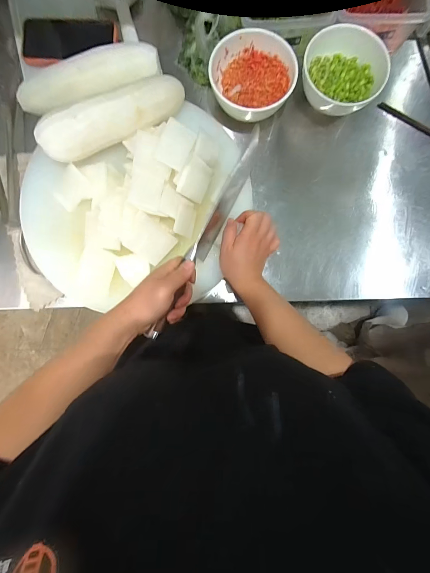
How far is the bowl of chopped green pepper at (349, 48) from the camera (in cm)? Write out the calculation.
Opposite edges: (344, 23), (344, 115)
Actual span ≈ 15.4 cm
Apparent span = 115 - 23 = 92 px
Focal length ≈ 280 px
Depth = focal length · actual span / apparent span = 280 · 15.4 / 92 = 46.9 cm
